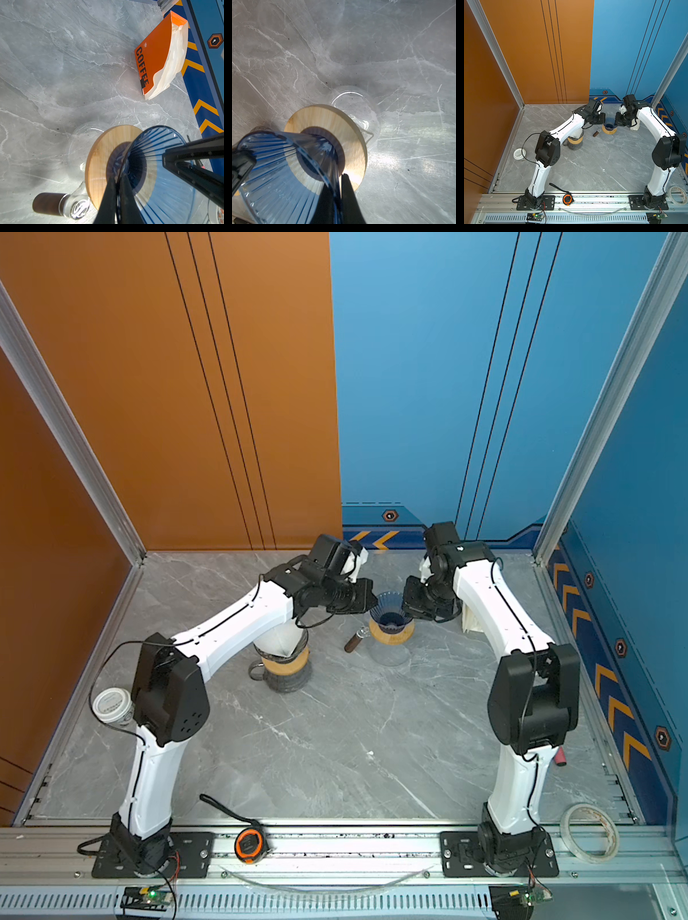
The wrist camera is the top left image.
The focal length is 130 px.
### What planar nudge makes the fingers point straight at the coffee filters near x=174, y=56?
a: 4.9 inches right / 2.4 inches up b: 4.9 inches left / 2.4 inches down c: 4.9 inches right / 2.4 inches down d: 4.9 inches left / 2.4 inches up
a

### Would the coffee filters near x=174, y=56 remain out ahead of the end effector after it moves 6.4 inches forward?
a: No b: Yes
b

